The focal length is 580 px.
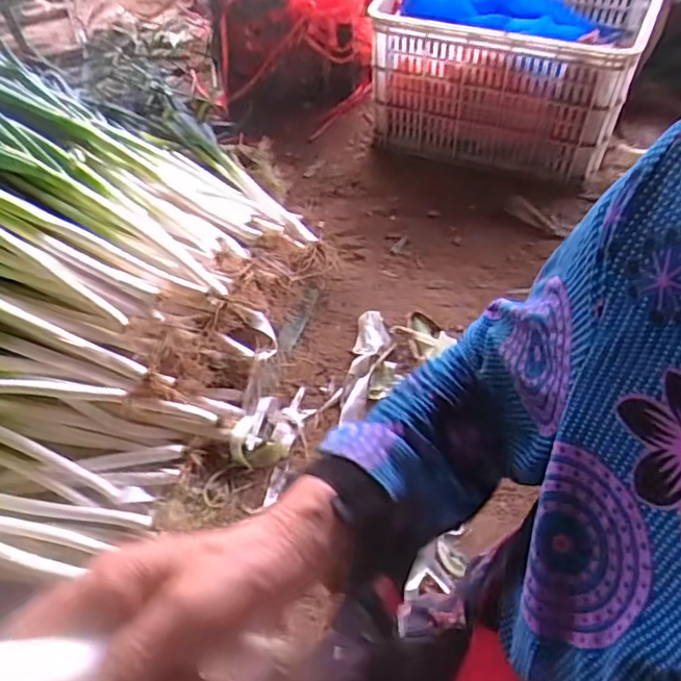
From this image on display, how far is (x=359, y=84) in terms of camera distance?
1.388 meters

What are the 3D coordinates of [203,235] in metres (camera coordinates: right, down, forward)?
(-0.250, -0.190, 1.058)

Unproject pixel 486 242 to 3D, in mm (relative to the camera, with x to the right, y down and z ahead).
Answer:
(293, -197, 1184)

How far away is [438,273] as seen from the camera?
1172 millimetres

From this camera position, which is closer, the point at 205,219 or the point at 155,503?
the point at 155,503

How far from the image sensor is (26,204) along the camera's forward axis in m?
0.988

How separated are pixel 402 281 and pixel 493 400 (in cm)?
80.9

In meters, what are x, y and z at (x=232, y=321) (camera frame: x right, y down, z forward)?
(-0.185, -0.033, 0.995)

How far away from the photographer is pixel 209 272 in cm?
102.6

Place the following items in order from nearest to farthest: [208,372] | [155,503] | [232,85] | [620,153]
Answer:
[155,503] → [208,372] → [620,153] → [232,85]

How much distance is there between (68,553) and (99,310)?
0.382 m

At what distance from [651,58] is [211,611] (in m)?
1.336

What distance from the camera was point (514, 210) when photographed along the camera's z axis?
121.0 centimetres

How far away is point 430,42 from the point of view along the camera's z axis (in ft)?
3.630

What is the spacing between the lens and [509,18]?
1.093 meters

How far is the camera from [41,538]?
2.723 ft

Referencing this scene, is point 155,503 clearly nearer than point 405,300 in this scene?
Yes

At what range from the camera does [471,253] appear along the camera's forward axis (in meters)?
1.180

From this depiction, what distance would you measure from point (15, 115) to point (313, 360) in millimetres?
727

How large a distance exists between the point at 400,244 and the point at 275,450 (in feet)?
1.673

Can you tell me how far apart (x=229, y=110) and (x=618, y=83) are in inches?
33.53

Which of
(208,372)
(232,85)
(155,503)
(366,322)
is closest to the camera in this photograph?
(155,503)

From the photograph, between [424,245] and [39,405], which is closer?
[39,405]
